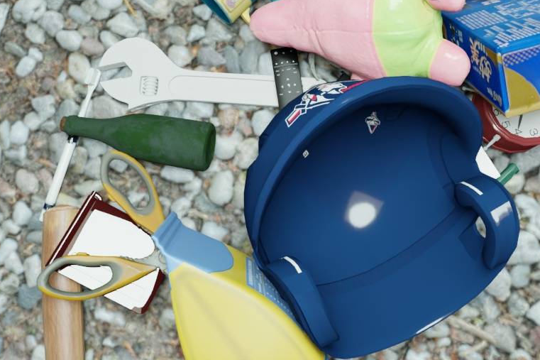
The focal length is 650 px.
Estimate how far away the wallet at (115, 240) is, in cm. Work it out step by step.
Endpoints: (68, 227), (157, 289)
Physical size: about 11.7 cm
Size in the image = sqrt((157 - 68)^2 + (289 - 227)^2) = 108 px
Depth = focal length * physical size / size in the image = 650 * 11.7 / 108 = 70.4 cm
